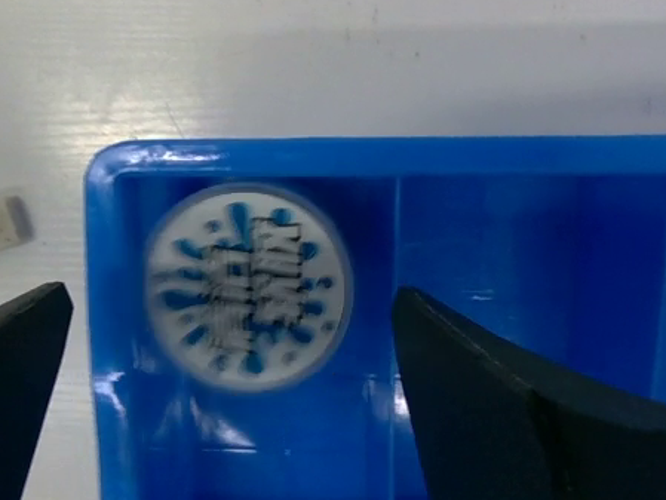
the round blue-white tape roll @ <248, 282> real width (mm): 61
larger camera distance the blue tray @ <568, 244> or the round blue-white tape roll @ <248, 282>: blue tray
